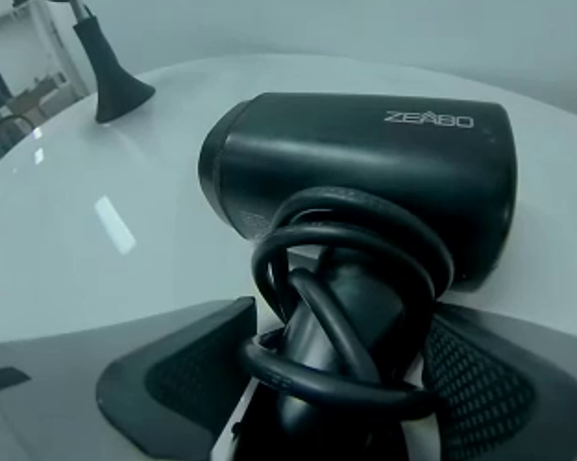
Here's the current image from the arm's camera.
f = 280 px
Where in the image do you see the hair dryer, and how far from the camera (in inches)?
Answer:
363,173, 3.5 inches
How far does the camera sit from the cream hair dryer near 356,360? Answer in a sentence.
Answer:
I can't spot any cream hair dryer.
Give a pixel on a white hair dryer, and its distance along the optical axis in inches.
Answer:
I'd need a view that shows the white hair dryer, and this one doesn't.
